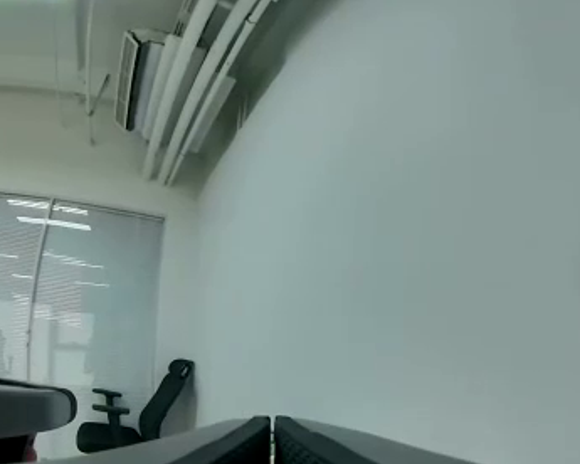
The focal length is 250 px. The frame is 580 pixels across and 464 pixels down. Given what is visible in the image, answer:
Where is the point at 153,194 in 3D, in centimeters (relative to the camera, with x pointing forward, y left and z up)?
(240.0, 135.2, 42.3)

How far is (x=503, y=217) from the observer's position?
0.393 m

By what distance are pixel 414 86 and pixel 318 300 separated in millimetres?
652

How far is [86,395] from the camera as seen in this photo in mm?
1449

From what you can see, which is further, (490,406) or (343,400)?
(343,400)

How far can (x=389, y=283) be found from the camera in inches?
21.84

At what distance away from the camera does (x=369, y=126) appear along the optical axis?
0.739 meters

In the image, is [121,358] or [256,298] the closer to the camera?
[256,298]

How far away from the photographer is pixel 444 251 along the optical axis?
471mm

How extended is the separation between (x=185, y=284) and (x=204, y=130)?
137.6 cm

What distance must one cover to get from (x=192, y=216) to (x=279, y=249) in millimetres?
1829

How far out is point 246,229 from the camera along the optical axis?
4.383ft

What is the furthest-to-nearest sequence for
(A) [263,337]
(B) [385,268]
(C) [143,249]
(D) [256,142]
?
(C) [143,249]
(D) [256,142]
(A) [263,337]
(B) [385,268]

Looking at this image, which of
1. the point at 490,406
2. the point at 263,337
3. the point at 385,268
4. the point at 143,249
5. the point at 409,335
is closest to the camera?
the point at 490,406

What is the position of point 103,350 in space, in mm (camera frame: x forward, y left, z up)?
(1680, 1598, -944)

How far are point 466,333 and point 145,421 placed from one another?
220.3 centimetres

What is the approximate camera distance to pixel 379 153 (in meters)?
0.683

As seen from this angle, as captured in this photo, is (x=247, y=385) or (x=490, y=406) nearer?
(x=490, y=406)

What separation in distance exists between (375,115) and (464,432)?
2.616 feet

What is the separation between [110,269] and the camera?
6.406 feet

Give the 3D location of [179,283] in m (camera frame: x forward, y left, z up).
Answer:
(2.209, 1.037, -0.453)

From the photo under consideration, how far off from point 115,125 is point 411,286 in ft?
10.201

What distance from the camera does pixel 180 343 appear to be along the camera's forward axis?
6.592 ft
